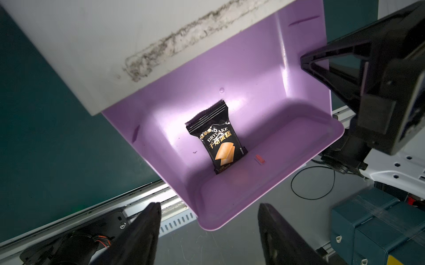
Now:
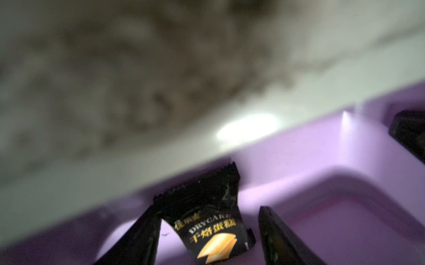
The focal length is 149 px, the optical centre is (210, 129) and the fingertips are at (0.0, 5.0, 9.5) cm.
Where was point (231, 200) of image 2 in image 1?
[226, 121]
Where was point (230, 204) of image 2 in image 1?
[225, 123]
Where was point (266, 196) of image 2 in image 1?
[247, 126]
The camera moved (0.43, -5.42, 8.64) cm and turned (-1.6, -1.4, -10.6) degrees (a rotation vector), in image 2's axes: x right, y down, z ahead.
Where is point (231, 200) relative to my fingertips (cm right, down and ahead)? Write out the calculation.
Same point in image 1: (226, 121)
Lens distortion: small
Without the rotation = (226, 121) rotated by (1.6, 1.4, 10.6) degrees = (231, 120)
Parallax in y = 120 - 200 = -80 px
Pixels from centre = 120 - 129 = -9 px
Depth = (focal length · move down - pixels from centre · move ahead) / parallax = (149 · (-5.42) - (-9) · 8.64) / (-80) = (-807.58 - (-77.76)) / (-80) = -729.82 / (-80) = 9.1 cm
Right of the camera ≈ 1.3 cm
Down from the camera ≈ 4.1 cm
Offset = (right, down, depth) - fingertips = (1.3, 4.1, 9.1) - (0.0, 5.0, 9.5) = (1.3, -0.9, -0.4) cm
Between the fingers? maybe
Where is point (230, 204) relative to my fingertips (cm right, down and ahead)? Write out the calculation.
Same point in image 1: (225, 123)
Lens distortion: small
Without the rotation = (225, 123) rotated by (1.6, 1.4, 10.6) degrees = (230, 122)
Parallax in y = 122 - 204 = -82 px
Pixels from centre = 122 - 129 = -7 px
Depth = (focal length · move down - pixels from centre · move ahead) / parallax = (149 · (-5.42) - (-7) · 8.64) / (-82) = (-807.58 - (-60.48)) / (-82) = -747.1 / (-82) = 9.1 cm
Right of the camera ≈ 1.2 cm
Down from the camera ≈ 4.3 cm
Offset = (right, down, depth) - fingertips = (1.2, 4.3, 9.1) - (0.0, 5.0, 9.5) = (1.2, -0.7, -0.4) cm
Between the fingers? yes
